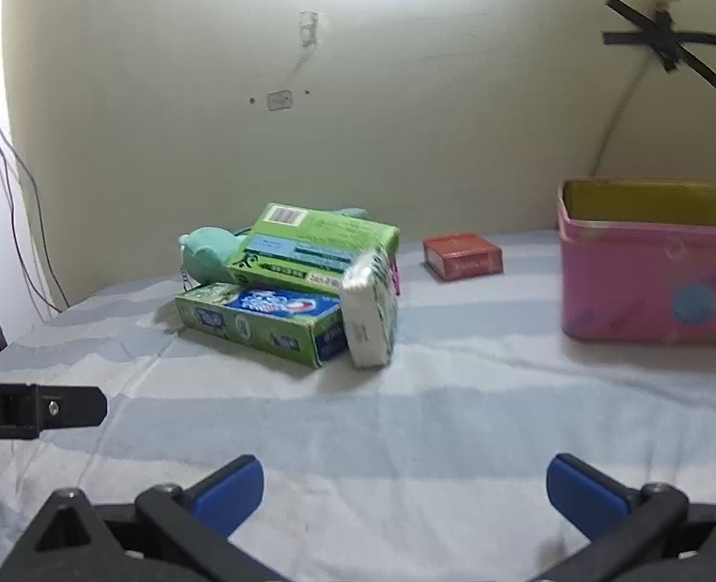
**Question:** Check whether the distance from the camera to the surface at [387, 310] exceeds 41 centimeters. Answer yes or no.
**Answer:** No

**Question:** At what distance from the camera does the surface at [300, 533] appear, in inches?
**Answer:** Around 6.1 inches.

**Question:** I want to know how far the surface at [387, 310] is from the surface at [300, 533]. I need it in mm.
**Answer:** It comes to 151 millimeters.

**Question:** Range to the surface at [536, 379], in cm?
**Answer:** It's 22.1 centimeters away.

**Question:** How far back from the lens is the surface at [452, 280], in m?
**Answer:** 0.389 meters, roughly.

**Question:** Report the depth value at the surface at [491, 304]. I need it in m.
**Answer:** The surface at [491, 304] sits about 0.325 meters away.

